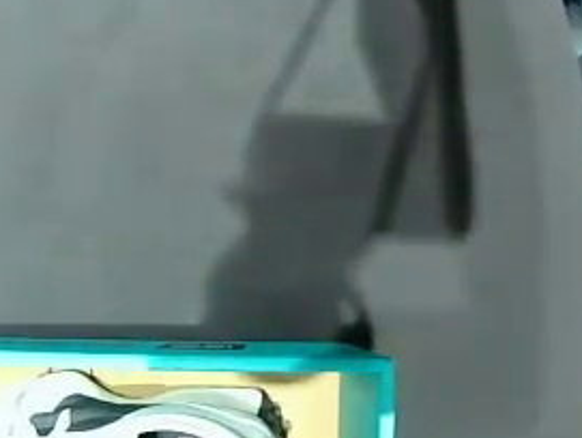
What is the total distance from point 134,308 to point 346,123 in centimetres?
24.1

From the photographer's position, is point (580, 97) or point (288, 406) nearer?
point (288, 406)

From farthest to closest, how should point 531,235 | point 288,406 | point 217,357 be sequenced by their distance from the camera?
point 531,235, point 288,406, point 217,357

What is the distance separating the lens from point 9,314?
35.2 cm

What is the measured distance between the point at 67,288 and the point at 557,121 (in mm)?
501

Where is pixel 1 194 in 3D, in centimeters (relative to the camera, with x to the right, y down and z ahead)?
(-27.6, -4.0, 37.4)

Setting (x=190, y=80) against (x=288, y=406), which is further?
(x=190, y=80)

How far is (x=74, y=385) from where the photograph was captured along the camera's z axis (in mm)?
306

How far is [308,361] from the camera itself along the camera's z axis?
22.1 cm

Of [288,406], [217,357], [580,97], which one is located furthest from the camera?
[580,97]

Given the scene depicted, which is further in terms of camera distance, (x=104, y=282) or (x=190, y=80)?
(x=190, y=80)

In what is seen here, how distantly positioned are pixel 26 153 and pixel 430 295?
0.40 m

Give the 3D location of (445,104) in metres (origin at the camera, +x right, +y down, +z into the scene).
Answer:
(0.143, -0.115, 0.409)

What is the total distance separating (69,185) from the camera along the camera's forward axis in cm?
37.8

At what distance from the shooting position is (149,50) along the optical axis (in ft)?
1.33

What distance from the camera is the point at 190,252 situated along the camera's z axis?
37.0 cm

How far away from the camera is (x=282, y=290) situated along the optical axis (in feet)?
1.20

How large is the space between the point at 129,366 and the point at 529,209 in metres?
0.37

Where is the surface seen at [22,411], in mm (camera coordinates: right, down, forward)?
(-205, 129, 275)

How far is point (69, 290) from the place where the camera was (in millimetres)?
359

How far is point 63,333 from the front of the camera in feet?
1.15

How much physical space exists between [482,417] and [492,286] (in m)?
0.12

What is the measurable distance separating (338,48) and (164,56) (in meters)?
0.16
